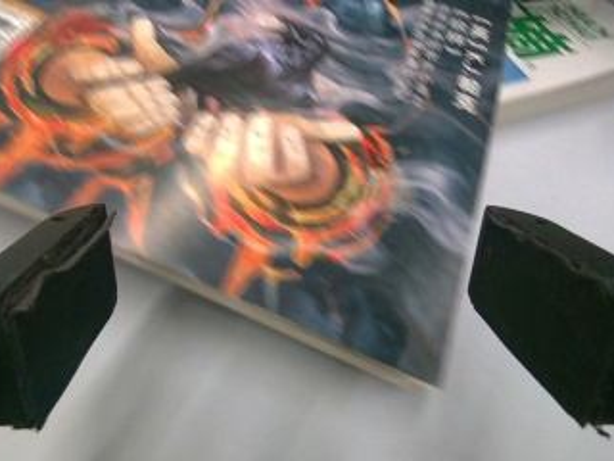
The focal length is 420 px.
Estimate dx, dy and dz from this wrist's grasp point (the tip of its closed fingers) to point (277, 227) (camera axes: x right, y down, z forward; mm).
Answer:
(-7, -3, 4)

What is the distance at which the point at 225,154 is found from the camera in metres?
0.122

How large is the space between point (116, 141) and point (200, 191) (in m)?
0.029

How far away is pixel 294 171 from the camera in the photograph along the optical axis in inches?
4.93

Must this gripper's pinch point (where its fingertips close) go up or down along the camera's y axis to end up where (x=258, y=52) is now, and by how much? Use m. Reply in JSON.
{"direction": "up", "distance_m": 0.064}

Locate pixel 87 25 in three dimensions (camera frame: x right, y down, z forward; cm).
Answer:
(-7.3, -6.8, 13.2)

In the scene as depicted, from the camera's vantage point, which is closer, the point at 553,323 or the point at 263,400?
the point at 553,323

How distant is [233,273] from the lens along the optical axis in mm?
108

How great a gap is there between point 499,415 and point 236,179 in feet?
0.343

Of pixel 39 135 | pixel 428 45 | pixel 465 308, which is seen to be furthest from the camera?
pixel 428 45

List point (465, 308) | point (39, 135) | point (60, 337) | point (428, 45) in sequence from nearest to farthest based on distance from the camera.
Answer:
point (60, 337) → point (39, 135) → point (465, 308) → point (428, 45)

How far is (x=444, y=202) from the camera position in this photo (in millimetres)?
132

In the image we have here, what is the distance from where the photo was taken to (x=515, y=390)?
0.440ft

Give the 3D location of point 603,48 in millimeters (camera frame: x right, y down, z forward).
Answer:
(128, -79, 193)

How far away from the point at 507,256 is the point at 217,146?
0.267 feet

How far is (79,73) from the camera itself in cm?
12.3

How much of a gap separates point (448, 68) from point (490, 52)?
0.023m

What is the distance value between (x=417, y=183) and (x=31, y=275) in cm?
10.8

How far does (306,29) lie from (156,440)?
14.4cm

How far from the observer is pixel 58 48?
125mm

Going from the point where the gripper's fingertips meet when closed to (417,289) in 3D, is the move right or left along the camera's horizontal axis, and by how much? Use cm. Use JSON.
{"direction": "right", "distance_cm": 3.1}

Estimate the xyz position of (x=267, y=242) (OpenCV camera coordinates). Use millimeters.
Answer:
(-11, 3, 114)

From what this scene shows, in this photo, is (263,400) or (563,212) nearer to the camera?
(263,400)

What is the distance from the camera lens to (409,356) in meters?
0.111

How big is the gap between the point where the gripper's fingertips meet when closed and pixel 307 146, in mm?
33

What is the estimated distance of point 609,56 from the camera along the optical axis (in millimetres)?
191

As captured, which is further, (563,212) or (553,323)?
(563,212)
